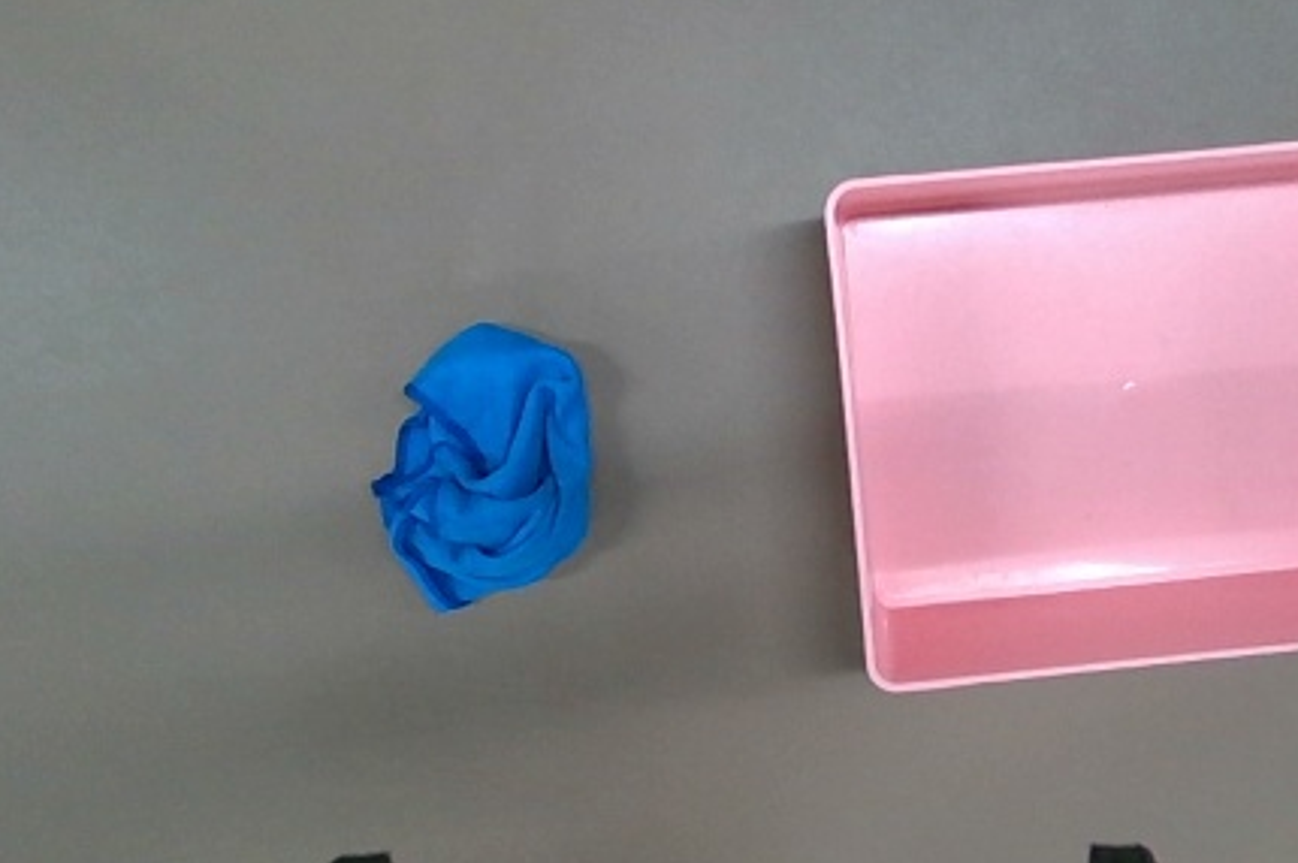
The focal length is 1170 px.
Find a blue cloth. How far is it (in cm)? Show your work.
Location: (484, 499)
Endpoints: (447, 342), (528, 585)
Span in the image = sqrt((528 - 447)^2 + (585 - 342)^2) = 256 px
Actual span ≈ 13.2 cm
Depth = focal length * actual span / span in the image = 1170 * 13.2 / 256 = 60.3 cm
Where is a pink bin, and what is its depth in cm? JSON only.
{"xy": [1187, 408], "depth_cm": 63.1}
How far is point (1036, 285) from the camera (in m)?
0.62
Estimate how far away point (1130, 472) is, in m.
0.64
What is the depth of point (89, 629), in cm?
64.6
